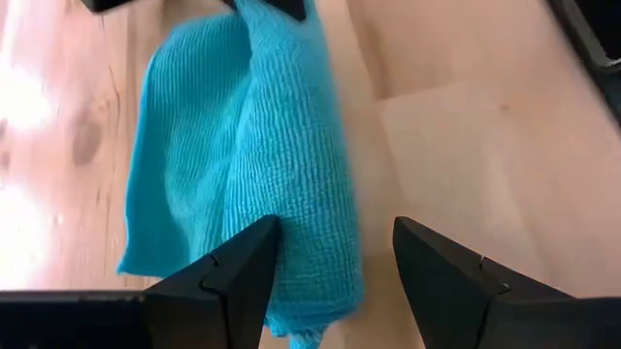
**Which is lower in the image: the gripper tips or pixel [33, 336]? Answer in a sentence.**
In the image, pixel [33, 336] appears lower than the gripper tips.

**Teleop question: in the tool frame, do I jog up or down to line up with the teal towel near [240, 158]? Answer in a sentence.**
You'd move up.

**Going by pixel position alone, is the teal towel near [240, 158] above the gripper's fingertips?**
Yes.

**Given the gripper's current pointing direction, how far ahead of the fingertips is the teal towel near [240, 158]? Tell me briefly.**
Something like 0.017 meters.

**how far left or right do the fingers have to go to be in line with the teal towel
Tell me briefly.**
0.038 meters left or so.

